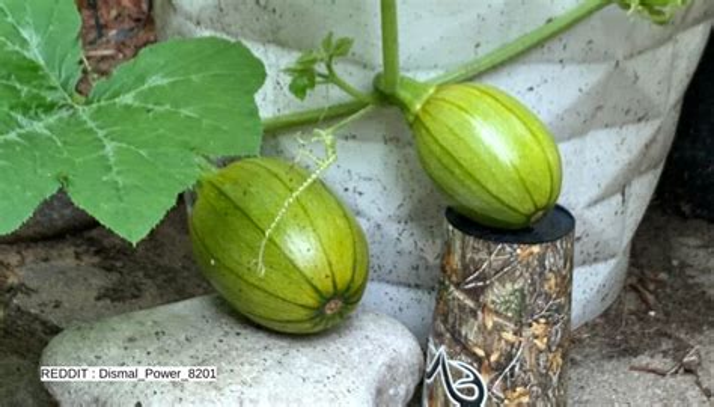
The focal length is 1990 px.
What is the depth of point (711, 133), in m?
2.043
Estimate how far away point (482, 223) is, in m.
1.600
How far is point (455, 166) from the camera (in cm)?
156.0
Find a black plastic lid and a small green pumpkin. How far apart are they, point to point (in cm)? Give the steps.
Black plastic lid: pixel (524, 235), depth ≈ 158.7 cm
Small green pumpkin: pixel (291, 247), depth ≈ 156.5 cm
Gap across the image ≈ 18.6 cm
Depth gap = 158.7 - 156.5 = 2.2 cm
Total distance = √(gap across the image² + depth gap²) = √(18.6² + 2.2²) = 18.7 cm
